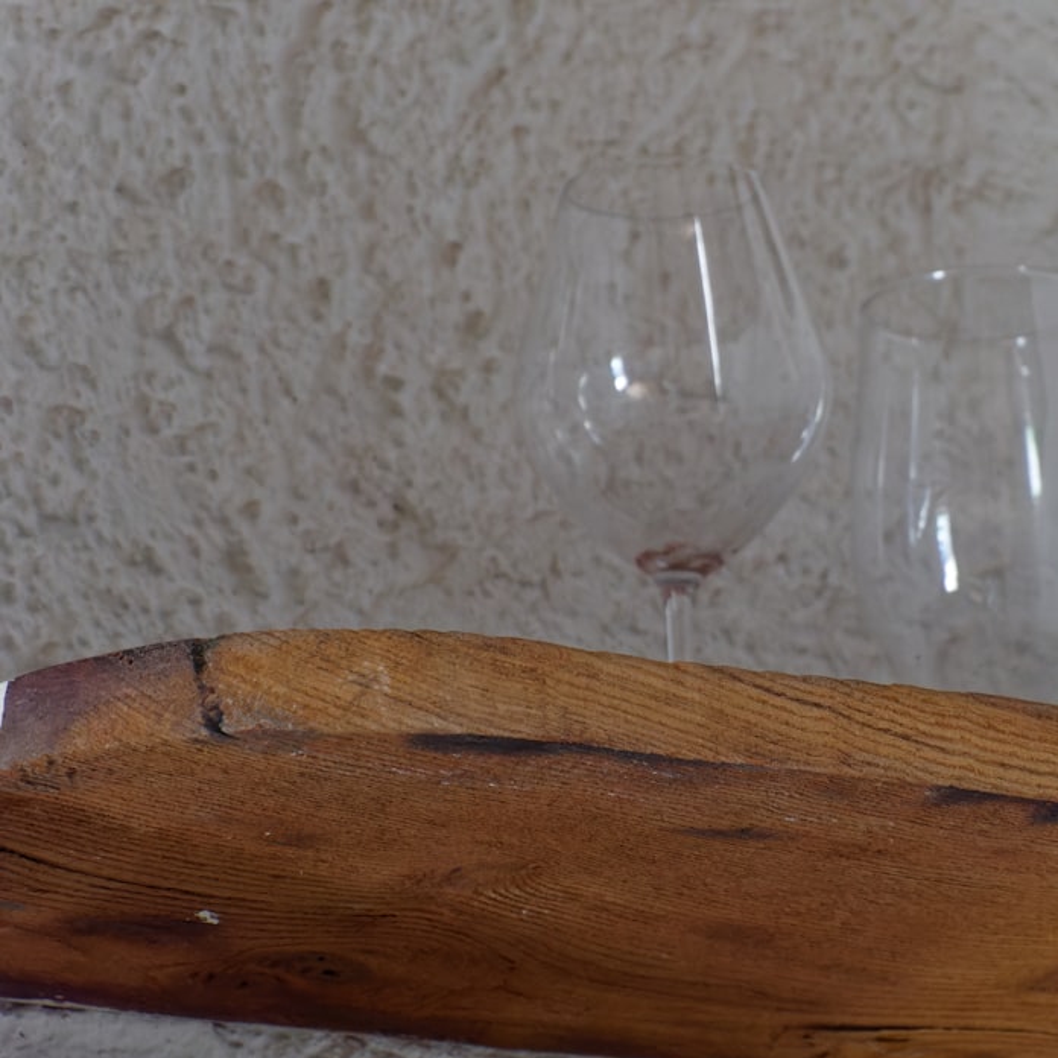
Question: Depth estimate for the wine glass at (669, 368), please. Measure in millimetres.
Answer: 855 millimetres.

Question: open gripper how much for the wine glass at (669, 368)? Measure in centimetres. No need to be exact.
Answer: 9 centimetres.

